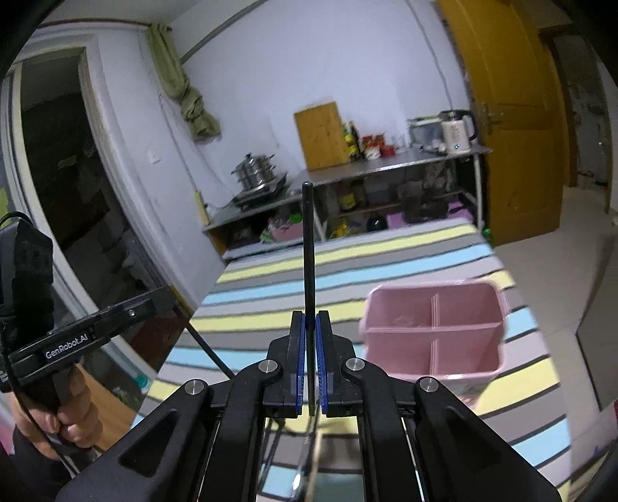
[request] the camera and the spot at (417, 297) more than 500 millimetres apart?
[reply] No
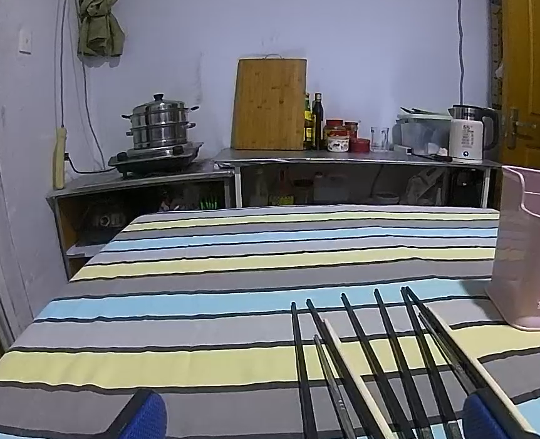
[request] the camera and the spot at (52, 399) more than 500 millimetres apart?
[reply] No
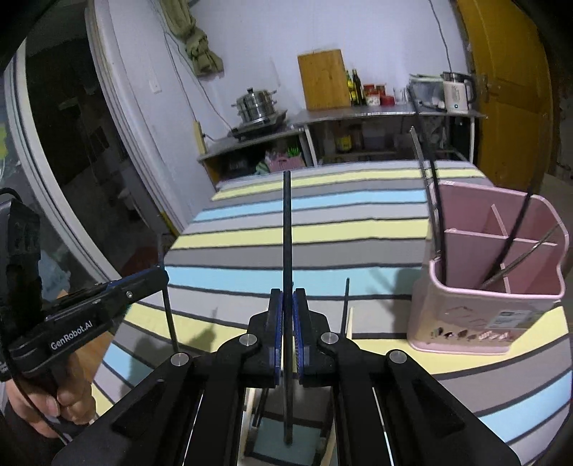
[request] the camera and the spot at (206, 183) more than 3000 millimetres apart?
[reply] No
